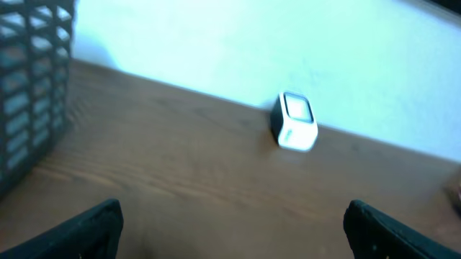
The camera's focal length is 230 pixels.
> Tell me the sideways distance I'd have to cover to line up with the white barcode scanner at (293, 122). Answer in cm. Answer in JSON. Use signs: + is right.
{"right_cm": 12.9}
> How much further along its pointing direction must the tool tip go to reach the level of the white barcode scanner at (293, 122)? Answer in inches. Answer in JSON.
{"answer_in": 14.9}
